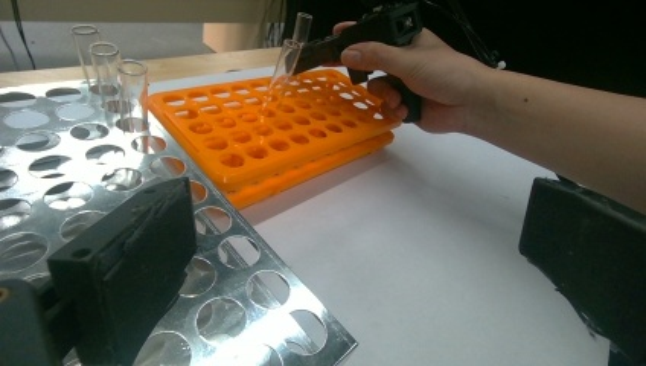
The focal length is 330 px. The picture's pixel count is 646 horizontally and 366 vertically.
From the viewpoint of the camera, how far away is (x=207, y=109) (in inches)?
11.37

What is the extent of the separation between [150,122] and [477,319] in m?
0.272

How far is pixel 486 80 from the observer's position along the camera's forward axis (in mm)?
290

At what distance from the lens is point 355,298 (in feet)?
0.780

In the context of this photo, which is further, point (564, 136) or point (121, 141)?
point (564, 136)

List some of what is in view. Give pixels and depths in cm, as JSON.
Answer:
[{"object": "perforated plate", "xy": [46, 163], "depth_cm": 16.4}]

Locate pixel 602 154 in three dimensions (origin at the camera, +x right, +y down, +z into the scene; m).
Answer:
(0.221, -0.022, 0.259)

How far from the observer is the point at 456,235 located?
1.044 feet

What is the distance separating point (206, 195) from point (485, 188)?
34.0 cm

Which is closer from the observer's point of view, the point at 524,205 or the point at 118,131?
the point at 118,131

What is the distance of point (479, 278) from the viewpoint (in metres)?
0.283

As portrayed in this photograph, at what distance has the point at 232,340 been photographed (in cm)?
12.4

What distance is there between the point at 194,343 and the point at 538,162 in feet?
1.024

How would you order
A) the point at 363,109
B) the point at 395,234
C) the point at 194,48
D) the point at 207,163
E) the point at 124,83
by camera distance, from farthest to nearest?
the point at 194,48 → the point at 363,109 → the point at 395,234 → the point at 207,163 → the point at 124,83

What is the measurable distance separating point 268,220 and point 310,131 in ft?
0.296

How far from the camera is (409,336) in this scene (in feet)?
0.740

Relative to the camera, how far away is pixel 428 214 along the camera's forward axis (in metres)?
0.332

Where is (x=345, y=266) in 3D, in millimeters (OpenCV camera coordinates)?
(17, 65, 258)
